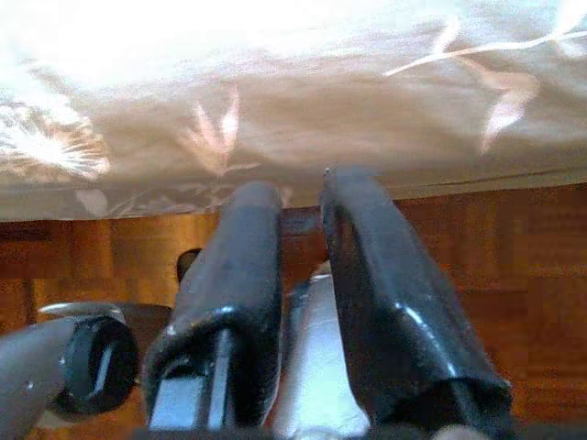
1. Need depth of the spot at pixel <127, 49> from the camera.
24.9 cm
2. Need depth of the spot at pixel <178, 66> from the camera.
24.8 cm
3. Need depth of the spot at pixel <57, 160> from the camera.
29.0 cm
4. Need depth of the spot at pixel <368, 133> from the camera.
26.7 cm
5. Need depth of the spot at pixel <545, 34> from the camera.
23.0 cm
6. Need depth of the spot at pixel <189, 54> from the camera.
24.6 cm
